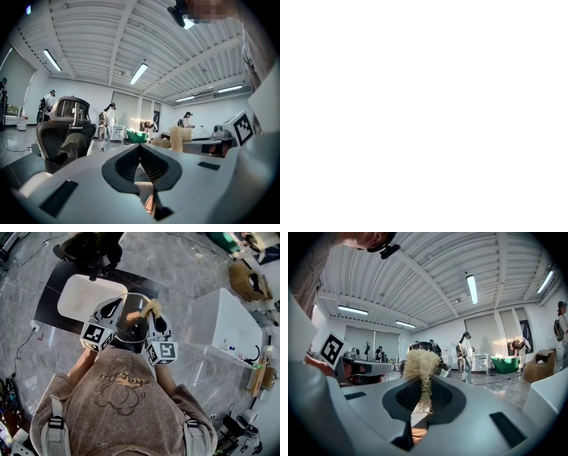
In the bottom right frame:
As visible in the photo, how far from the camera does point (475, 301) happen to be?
5.483 ft

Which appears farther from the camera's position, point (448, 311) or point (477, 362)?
point (448, 311)

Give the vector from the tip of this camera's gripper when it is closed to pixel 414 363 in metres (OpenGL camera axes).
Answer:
(-0.016, 0.016, -0.004)

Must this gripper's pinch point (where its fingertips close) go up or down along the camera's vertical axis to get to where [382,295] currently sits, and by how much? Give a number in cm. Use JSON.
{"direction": "up", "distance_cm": 151.2}

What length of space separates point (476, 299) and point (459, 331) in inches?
66.65

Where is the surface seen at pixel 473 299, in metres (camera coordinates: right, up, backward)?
(1.419, 1.348, -1.593)

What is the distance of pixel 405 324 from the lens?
3149 mm

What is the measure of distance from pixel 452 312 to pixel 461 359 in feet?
7.571

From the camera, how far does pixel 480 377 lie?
177.0 cm

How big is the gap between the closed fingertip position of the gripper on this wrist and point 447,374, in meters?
1.070

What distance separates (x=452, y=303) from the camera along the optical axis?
2.310 meters

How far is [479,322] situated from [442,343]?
2154 millimetres

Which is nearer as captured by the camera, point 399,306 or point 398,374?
point 399,306

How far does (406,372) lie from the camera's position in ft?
0.364

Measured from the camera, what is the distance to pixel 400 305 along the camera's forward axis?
7.334 ft

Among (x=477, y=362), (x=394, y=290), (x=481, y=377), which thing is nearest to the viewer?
(x=394, y=290)

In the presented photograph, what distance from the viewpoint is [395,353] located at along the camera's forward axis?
4.260 meters

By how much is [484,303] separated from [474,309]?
1.775 ft

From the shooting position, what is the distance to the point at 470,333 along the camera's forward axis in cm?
284.2

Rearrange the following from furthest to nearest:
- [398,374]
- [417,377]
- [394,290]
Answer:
[398,374] → [394,290] → [417,377]

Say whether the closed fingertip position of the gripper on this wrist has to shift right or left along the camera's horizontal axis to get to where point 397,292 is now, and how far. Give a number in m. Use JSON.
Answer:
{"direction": "left", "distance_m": 0.924}

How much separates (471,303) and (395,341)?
484.9 centimetres

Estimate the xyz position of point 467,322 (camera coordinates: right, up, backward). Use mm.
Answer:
(1988, 1011, -2961)

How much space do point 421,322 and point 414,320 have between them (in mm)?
482

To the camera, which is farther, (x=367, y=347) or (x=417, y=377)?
(x=367, y=347)

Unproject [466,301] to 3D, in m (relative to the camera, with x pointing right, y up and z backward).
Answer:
(1.542, 1.607, -2.143)

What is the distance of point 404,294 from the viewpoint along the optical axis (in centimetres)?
175.6
